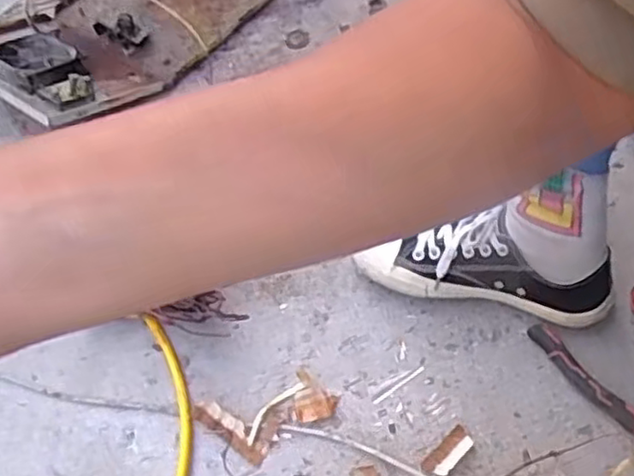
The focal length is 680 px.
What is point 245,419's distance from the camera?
624 mm

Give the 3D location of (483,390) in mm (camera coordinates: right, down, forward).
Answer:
(154, 141, 613)

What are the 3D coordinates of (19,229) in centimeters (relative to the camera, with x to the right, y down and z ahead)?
(-8.1, -0.2, 20.1)

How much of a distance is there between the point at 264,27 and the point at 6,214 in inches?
29.51

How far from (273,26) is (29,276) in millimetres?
759

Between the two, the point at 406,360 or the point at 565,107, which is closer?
the point at 565,107

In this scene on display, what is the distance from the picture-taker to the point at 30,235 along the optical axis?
201 mm

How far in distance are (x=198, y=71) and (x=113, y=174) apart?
694 millimetres

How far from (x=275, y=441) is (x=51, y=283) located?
445 mm

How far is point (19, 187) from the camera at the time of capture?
206 mm

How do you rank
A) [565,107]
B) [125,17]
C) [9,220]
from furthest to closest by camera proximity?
[125,17] > [565,107] > [9,220]

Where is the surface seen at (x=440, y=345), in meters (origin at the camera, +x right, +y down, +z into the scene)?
(0.118, 0.103, 0.642)

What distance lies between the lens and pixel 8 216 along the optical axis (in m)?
0.201

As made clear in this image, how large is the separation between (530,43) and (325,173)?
9.3 centimetres

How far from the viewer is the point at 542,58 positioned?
0.248m

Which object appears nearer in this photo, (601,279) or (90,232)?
(90,232)

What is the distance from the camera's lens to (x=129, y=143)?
0.216m

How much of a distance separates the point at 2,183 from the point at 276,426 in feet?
1.488

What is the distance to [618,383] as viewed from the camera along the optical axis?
604mm

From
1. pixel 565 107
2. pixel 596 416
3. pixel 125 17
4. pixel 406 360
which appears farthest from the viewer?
pixel 125 17

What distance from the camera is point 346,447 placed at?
0.603 meters

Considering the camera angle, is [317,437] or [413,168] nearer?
[413,168]

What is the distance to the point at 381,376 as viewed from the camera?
25.00 inches
